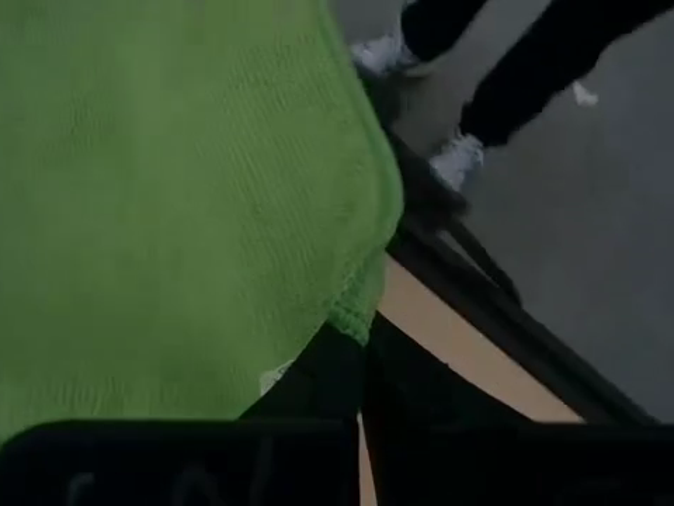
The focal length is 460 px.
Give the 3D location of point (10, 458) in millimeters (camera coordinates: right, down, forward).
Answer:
(-25, 16, 34)

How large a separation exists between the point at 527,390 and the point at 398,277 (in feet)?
0.225

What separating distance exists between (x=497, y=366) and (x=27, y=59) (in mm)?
222

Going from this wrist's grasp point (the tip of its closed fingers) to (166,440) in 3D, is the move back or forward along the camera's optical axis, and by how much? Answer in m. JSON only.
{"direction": "back", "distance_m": 0.076}

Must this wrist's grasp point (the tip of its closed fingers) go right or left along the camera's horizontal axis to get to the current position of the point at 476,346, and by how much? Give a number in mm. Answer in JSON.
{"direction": "right", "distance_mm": 50}

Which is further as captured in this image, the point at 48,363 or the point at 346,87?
the point at 48,363

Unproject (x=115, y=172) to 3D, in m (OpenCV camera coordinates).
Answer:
(-0.084, -0.031, 0.170)

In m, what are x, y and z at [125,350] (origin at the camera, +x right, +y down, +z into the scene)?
(-0.075, 0.035, 0.157)

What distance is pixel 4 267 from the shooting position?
156mm

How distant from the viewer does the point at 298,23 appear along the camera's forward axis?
127 mm

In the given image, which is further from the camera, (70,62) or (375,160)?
(70,62)

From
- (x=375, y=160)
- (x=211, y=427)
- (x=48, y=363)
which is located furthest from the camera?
(x=48, y=363)

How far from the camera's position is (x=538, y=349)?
0.187 m

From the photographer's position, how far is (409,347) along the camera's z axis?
0.083 metres

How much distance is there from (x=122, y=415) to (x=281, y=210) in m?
0.093

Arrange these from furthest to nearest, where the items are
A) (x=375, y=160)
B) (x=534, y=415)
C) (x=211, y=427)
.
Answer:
(x=534, y=415)
(x=375, y=160)
(x=211, y=427)

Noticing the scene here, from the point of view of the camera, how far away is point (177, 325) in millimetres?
159

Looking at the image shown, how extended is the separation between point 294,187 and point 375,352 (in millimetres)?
60

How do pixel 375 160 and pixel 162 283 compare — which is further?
pixel 162 283

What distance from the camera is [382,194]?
118 mm

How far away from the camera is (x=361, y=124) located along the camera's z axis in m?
0.122

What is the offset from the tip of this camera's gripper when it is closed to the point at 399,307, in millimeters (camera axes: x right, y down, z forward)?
(18, 1, 71)

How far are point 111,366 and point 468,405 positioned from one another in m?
0.136

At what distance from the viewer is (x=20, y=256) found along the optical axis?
0.517ft

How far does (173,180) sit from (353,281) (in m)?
0.087

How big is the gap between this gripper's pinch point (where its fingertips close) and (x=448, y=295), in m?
0.085

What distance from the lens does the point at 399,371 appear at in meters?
0.074
